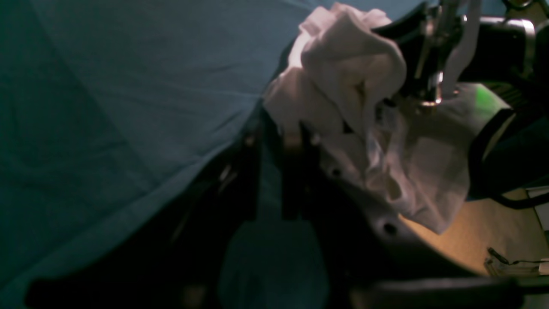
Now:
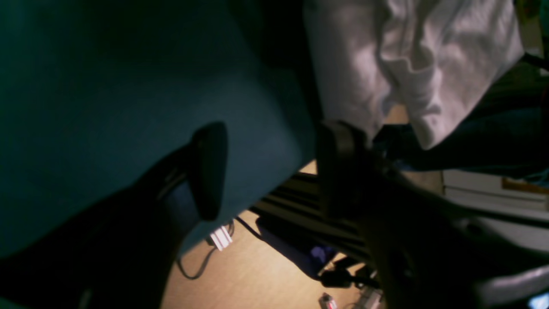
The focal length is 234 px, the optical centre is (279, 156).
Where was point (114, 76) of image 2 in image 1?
[222, 283]
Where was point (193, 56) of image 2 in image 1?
[256, 249]
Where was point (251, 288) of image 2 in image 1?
out of view
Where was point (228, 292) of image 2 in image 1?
out of view
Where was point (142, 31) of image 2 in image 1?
[229, 251]
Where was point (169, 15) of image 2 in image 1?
[239, 234]
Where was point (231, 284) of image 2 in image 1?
out of view
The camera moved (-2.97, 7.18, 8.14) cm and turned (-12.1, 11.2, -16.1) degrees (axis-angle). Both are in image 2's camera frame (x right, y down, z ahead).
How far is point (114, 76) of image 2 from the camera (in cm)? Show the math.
In image 1: (222, 283)
Lens distortion: small
Without the rotation = (222, 283) rotated by (12.1, -11.2, 16.1) degrees = (151, 206)
Shift in y = 206 - 76 = 130 px
Pixels from centre = 206 - 156 = 50 px
Depth = (focal length × move down - pixels from centre × move ahead) / shift = (234 × 7.18 - 50 × 8.14) / 130 = (1680.12 - 407) / 130 = 1273.12 / 130 = 9.8 cm
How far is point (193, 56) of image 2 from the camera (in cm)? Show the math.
In image 1: (256, 249)
Lens distortion: small
Without the rotation = (256, 249) rotated by (12.1, -11.2, 16.1) degrees = (193, 183)
Shift in y = 183 - 56 = 127 px
Pixels from centre = 183 - 156 = 27 px
Depth = (focal length × move down - pixels from centre × move ahead) / shift = (234 × 7.18 - 27 × 8.14) / 127 = (1680.12 - 219.78) / 127 = 1460.34 / 127 = 11.5 cm
